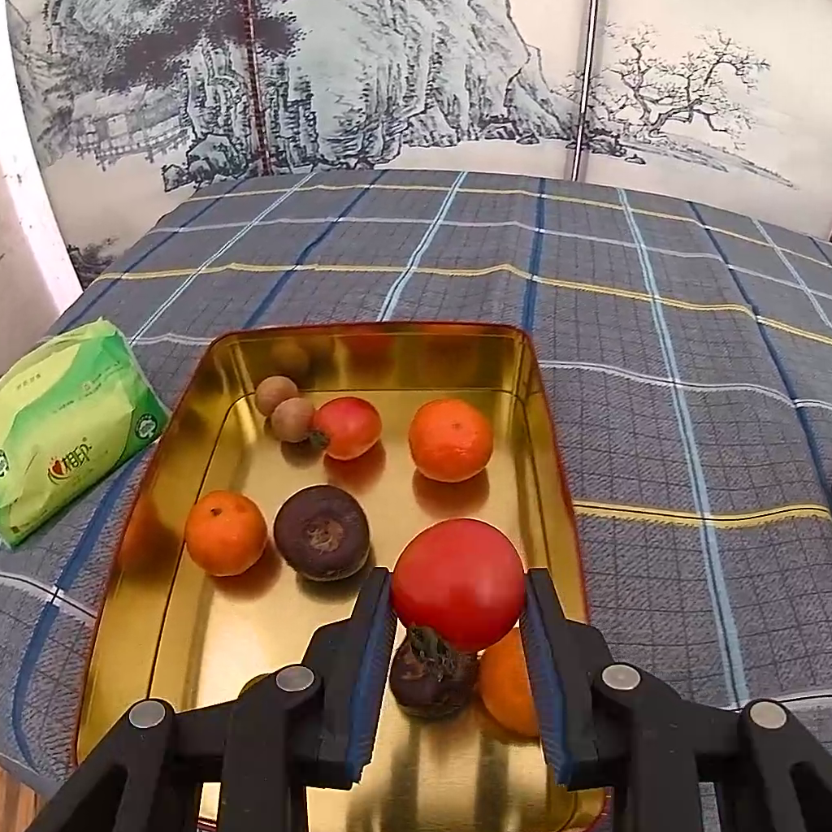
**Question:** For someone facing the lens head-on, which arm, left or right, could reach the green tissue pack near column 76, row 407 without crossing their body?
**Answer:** right

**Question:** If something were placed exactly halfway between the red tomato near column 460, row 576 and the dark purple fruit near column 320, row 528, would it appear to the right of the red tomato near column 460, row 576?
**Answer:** no

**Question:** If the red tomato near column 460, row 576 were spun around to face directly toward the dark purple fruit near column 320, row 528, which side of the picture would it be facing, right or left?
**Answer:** left

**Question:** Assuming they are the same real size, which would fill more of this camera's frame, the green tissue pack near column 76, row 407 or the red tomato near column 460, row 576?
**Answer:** the red tomato

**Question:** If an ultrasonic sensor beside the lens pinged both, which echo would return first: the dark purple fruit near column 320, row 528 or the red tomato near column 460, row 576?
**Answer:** the red tomato

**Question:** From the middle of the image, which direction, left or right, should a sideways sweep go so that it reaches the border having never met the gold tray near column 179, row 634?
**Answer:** right

